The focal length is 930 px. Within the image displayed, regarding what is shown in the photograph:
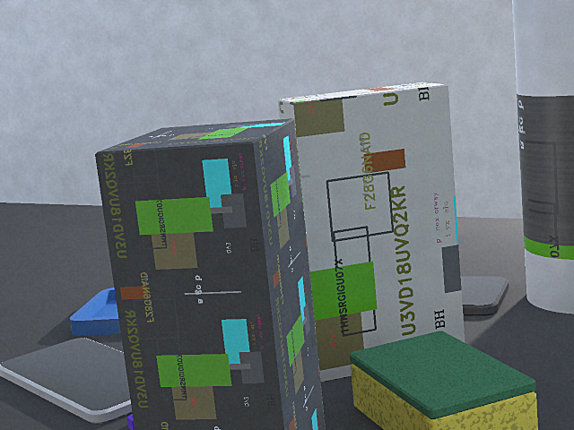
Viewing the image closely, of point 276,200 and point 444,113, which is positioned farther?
point 444,113

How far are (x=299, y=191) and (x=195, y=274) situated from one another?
0.08 metres

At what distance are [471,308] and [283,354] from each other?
0.30 meters

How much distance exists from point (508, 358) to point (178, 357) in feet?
0.87

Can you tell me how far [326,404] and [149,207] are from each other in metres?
0.21

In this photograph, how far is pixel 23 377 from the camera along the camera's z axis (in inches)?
24.51

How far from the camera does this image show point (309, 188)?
21.87 inches

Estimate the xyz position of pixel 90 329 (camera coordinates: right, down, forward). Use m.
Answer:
(-0.151, 0.088, 0.721)

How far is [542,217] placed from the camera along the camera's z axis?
2.149 feet

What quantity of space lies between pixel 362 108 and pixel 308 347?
168 mm

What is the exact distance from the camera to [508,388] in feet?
1.50

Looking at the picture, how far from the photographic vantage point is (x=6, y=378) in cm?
64.2

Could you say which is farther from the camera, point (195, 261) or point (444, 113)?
point (444, 113)

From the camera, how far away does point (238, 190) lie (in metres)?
0.38

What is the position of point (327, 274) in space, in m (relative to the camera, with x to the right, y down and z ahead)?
(0.025, 0.036, 0.568)

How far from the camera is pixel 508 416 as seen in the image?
0.46 m

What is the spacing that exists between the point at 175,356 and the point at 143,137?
10.1 cm

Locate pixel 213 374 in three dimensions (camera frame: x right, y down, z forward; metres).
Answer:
(-0.032, 0.068, 0.399)

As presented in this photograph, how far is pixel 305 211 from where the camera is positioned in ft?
1.83

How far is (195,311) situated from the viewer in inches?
15.52
